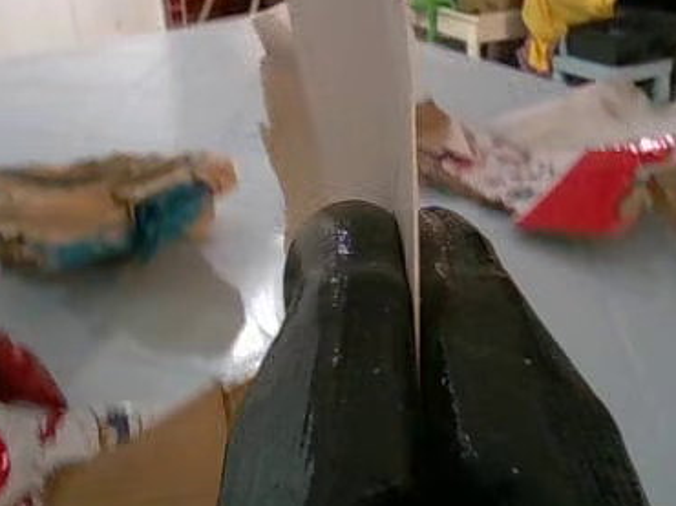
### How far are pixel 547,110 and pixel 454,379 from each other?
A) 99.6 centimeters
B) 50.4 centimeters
B

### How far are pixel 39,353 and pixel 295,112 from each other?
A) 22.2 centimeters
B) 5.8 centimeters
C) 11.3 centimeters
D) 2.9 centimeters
A

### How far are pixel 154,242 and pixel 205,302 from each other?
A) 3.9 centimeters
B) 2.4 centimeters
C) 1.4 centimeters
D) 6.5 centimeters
A

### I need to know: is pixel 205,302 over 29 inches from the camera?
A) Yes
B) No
B

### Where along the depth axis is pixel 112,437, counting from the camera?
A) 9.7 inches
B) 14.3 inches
A

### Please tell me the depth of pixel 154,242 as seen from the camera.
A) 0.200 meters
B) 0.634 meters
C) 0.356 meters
C

